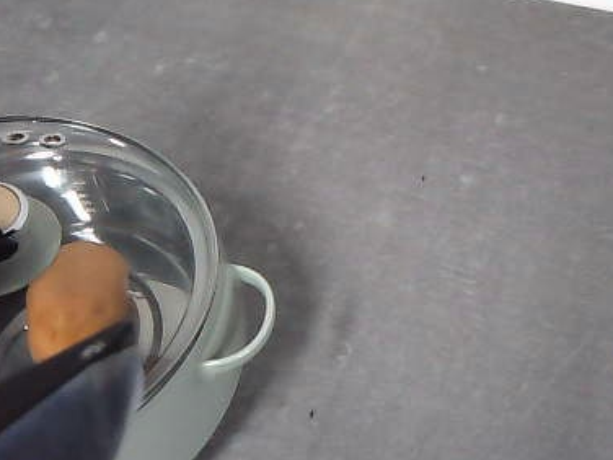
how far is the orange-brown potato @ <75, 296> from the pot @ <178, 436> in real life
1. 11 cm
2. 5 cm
1
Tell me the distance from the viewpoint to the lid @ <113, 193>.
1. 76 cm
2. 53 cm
2
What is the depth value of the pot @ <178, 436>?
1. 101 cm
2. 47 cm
2
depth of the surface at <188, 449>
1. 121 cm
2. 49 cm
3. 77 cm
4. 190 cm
2
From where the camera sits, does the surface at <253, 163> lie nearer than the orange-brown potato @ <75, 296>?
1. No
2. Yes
1
